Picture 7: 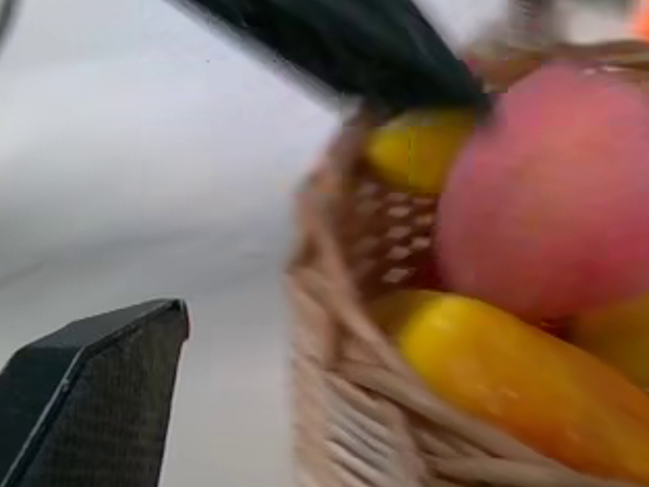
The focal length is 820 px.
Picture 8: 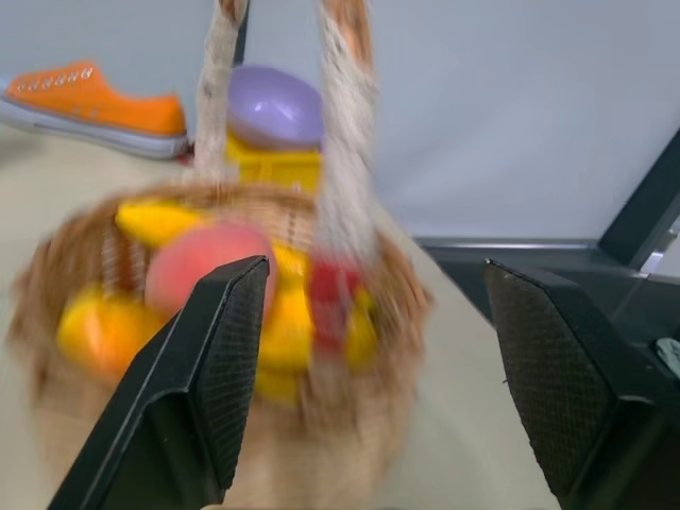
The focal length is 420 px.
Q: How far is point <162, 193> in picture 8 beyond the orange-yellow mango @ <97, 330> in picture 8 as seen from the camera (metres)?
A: 0.091
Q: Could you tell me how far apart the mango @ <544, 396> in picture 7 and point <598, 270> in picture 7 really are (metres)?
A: 0.045
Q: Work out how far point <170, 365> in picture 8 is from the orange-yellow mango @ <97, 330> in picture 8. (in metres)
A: 0.137
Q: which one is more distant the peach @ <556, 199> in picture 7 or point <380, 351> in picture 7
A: peach @ <556, 199> in picture 7
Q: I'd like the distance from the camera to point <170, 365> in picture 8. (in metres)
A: 0.062
